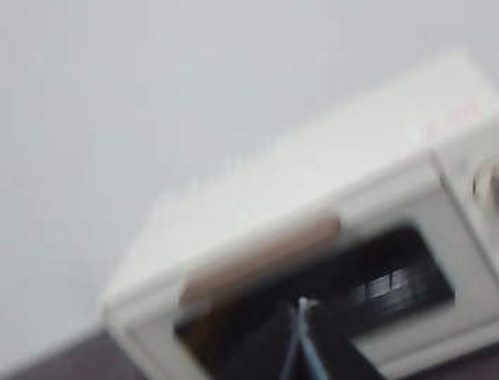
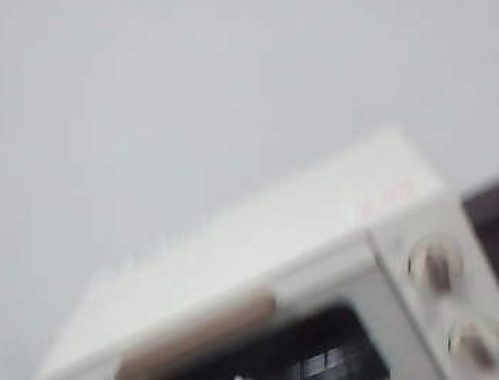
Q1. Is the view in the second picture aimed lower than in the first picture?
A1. no

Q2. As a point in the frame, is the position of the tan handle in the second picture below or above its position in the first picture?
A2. below

